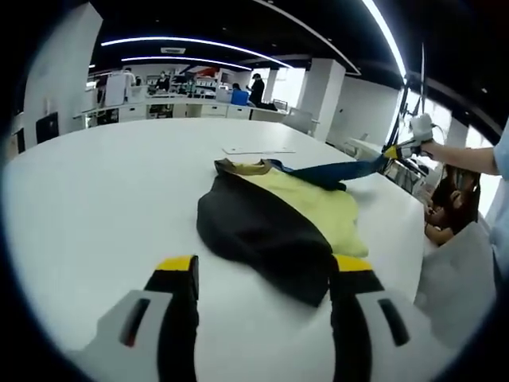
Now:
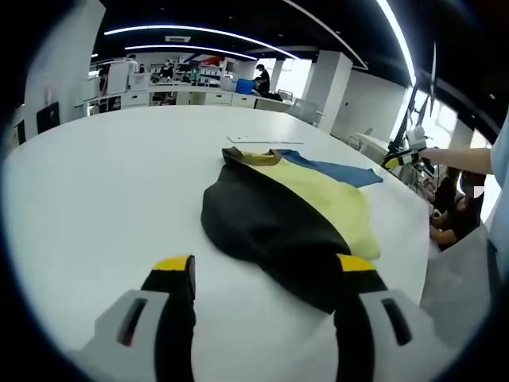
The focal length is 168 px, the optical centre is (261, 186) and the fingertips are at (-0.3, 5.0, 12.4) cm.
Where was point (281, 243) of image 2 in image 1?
[269, 244]
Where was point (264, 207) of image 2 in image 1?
[254, 213]
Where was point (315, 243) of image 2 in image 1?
[301, 244]
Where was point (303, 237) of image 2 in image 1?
[290, 239]
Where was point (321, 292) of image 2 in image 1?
[309, 289]
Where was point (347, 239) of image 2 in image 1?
[330, 240]
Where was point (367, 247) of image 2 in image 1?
[352, 247]
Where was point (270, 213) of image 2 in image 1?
[260, 218]
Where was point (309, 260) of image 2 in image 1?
[296, 260]
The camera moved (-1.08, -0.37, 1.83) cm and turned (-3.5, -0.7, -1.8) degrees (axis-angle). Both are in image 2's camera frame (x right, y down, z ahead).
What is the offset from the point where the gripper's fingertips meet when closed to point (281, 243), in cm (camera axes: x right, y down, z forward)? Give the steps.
In image 1: (269, 244)
Lens distortion: small
Without the rotation = (269, 244) rotated by (3.5, 0.7, 1.8) degrees = (269, 233)
Parallax in x = 269 - 281 = -12 px
Pixels from centre = 269 - 261 = 8 px
Depth = (focal length × move right - pixels from centre × move ahead) / parallax = (168 × (-1.08) - 8 × 1.83) / (-12) = (-181.44 - 14.64) / (-12) = -196.08 / (-12) = 16.3 cm
Right of the camera ≈ 2.0 cm
Down from the camera ≈ 5.7 cm
Offset = (right, down, depth) - fingertips = (2.0, 5.7, 16.3) - (-0.3, 5.0, 12.4) = (2.3, 0.7, 3.9) cm
Between the fingers? no
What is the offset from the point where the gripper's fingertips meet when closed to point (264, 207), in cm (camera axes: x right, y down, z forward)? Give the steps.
In image 1: (254, 213)
Lens distortion: small
Without the rotation = (254, 213) rotated by (3.5, 0.7, 1.8) degrees = (255, 202)
Parallax in x = 255 - 264 = -9 px, too small to triangulate
Depth by eye ≈ 20.2 cm
Right of the camera = (x - centre x) × depth / focal length = (264 - 261) × 20.2 / 168 = 0.4 cm
Down from the camera = (y - centre y) × depth / focal length = (207 - 186) × 20.2 / 168 = 2.5 cm
Offset = (right, down, depth) - fingertips = (0.4, 2.5, 20.2) - (-0.3, 5.0, 12.4) = (0.7, -2.5, 7.8) cm
Between the fingers? no
